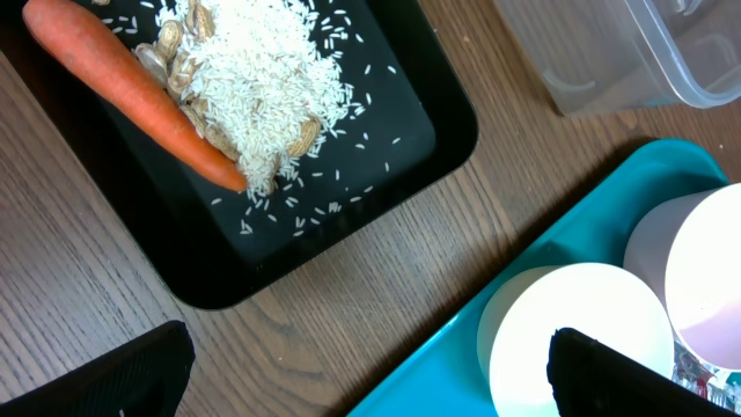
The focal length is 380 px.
How far must I push the gripper forward so the fingertips line up with the black tray at (217, 264)? In cm, please.
11.7
what's the in-plane offset to the carrot at (71, 33) from the tool tip's line
In cm, please. Use signs: + is left and up.
(+14.5, +7.0)
what's the forward distance to the carrot at (71, 33) from the fingertips along the gripper's pointing direction
In cm, please.
12.9
gripper axis vs the black tray at (217, 264): inside 5 cm?
No
